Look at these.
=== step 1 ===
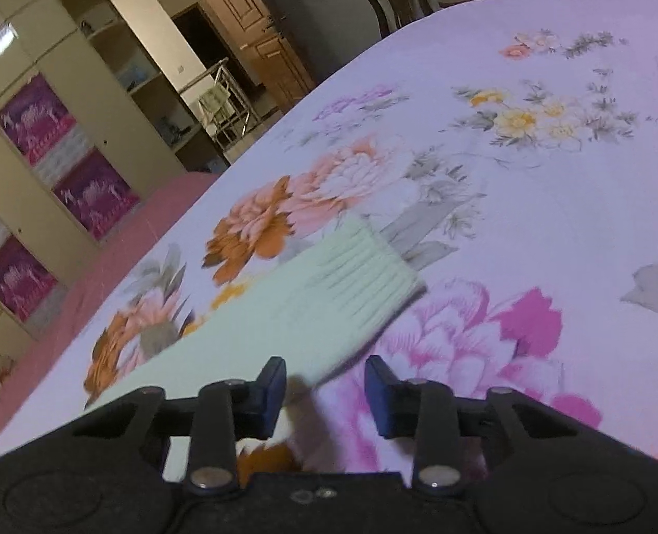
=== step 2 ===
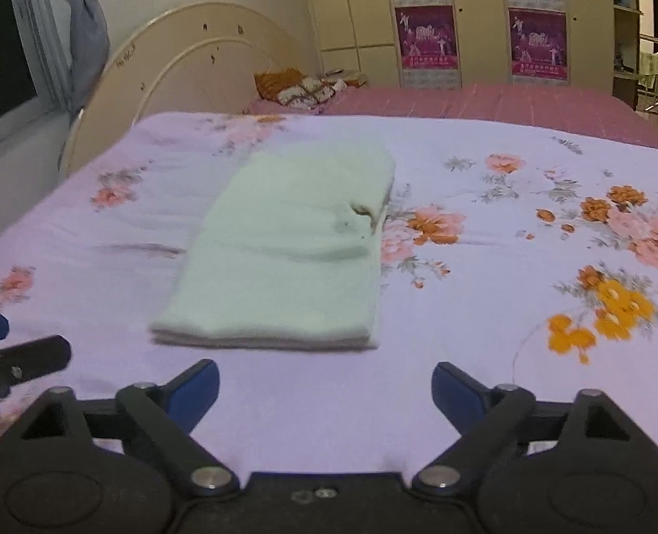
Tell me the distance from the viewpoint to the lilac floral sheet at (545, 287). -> 29.0 centimetres
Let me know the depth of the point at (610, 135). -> 112.7 centimetres
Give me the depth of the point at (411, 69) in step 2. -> 233.2 centimetres
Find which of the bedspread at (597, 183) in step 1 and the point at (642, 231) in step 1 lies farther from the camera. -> The bedspread at (597, 183) in step 1
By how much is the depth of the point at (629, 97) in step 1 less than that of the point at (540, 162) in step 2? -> 28.5 centimetres
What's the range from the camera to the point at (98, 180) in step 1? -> 201.3 centimetres
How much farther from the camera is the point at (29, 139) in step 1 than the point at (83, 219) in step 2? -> 116.0 centimetres
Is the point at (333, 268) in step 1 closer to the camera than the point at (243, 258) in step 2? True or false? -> True
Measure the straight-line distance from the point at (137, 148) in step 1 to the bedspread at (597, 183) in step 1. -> 246.4 centimetres
